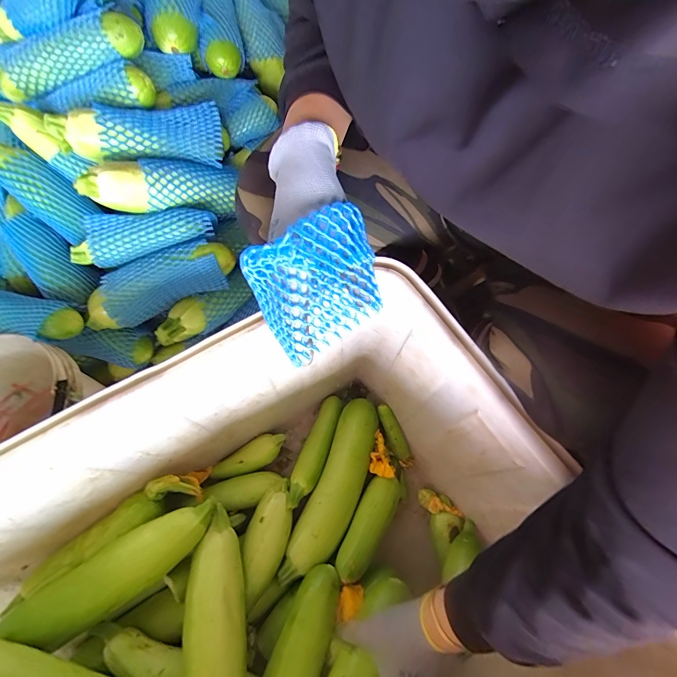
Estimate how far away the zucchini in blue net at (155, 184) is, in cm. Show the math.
Edges: (73, 183), (236, 190)
Physical size: about 23.4 cm
Size in the image = sqrt((236 - 73)^2 + (190 - 183)^2) = 163 px
Focal length: about 360 px
Depth = focal length * physical size / size in the image = 360 * 23.4 / 163 = 51.7 cm
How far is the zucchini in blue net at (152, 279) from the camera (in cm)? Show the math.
Edges: (87, 314), (233, 252)
Physical size: about 22.6 cm
Size in the image = sqrt((233 - 87)^2 + (314 - 252)^2) = 159 px
Depth = focal length * physical size / size in the image = 360 * 22.6 / 159 = 51.2 cm
